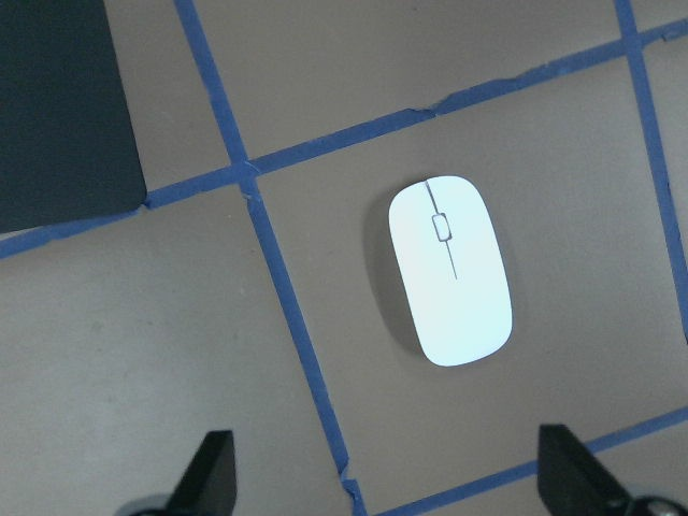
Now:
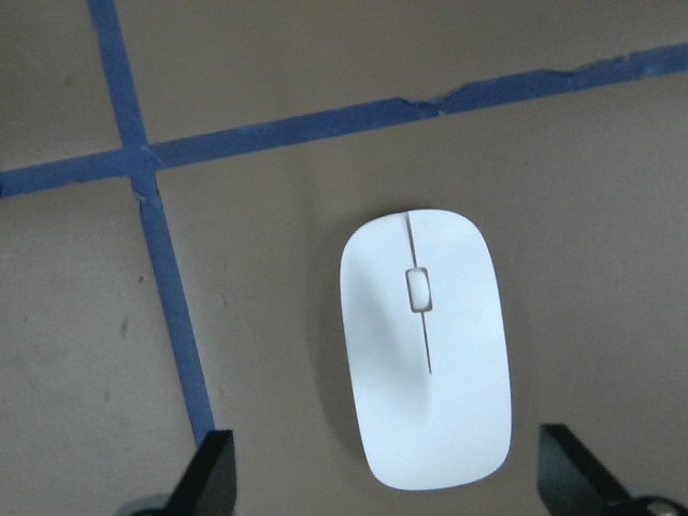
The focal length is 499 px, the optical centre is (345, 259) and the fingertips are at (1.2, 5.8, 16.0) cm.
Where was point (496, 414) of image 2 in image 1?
[500, 299]
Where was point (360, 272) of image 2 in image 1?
[403, 221]
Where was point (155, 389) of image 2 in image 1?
[266, 325]
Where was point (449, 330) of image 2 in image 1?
[464, 248]
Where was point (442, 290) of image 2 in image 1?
[456, 225]
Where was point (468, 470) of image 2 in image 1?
[488, 343]
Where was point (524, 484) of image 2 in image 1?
[524, 351]
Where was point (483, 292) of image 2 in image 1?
[481, 223]
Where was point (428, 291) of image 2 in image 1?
[448, 227]
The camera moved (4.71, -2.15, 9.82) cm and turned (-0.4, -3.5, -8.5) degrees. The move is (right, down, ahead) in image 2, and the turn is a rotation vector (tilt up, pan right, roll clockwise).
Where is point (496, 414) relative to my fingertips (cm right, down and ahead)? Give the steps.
In image 1: (500, 299)
Lens distortion: small
With the camera's turn undone = (500, 299) rotated by (0.4, 3.5, 8.5) degrees = (526, 322)
Parallax in y = 322 - 414 = -92 px
Pixels from centre = 322 - 259 = 63 px
Depth = (focal length × move down - pixels from centre × move ahead) / parallax = (499 × (-2.15) - 63 × 9.82) / (-92) = (-1072.85 - 618.66) / (-92) = -1691.51 / (-92) = 18.4 cm
Right of the camera = (x - centre x) × depth / focal length = (496 - 345) × 18.4 / 499 = 5.6 cm
Down from the camera = (y - centre y) × depth / focal length = (414 - 259) × 18.4 / 499 = 5.7 cm
From the fingertips = (right, down, depth) - fingertips = (5.6, 5.7, 18.4) - (1.2, 5.8, 16.0) = (4.4, -0.1, 2.4) cm
Between the fingers? no
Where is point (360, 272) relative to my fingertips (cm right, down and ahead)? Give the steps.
In image 1: (403, 221)
Lens distortion: small
With the camera's turn undone = (403, 221) rotated by (0.4, 3.5, 8.5) degrees = (439, 228)
Parallax in x = 439 - 360 = 79 px
Pixels from centre = 439 - 345 = 94 px
Depth = (focal length × move right - pixels from centre × move ahead) / parallax = (499 × 4.71 - 94 × 9.82) / 79 = (2350.29 - 923.08) / 79 = 1427.21 / 79 = 18.1 cm
Right of the camera = (x - centre x) × depth / focal length = (360 - 345) × 18.1 / 499 = 0.5 cm
Down from the camera = (y - centre y) × depth / focal length = (272 - 259) × 18.1 / 499 = 0.5 cm
From the fingertips = (right, down, depth) - fingertips = (0.5, 0.5, 18.1) - (1.2, 5.8, 16.0) = (-0.7, -5.3, 2.1) cm
Between the fingers? no
